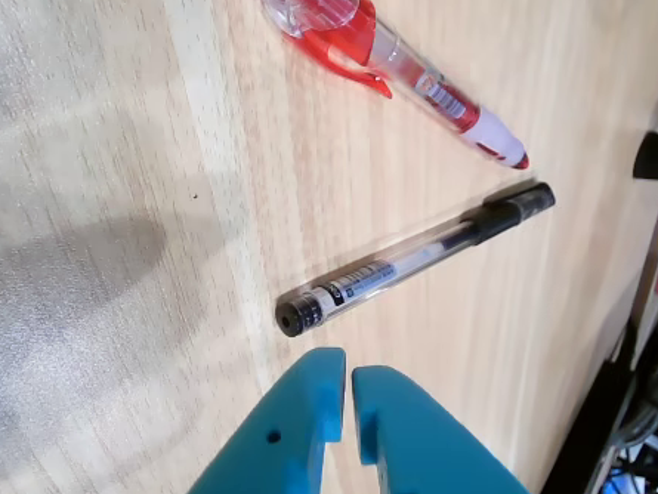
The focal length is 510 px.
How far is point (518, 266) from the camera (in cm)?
27.8
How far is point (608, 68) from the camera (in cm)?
27.6
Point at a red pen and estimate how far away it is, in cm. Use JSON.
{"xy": [324, 15], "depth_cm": 12.2}
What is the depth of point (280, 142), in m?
0.138
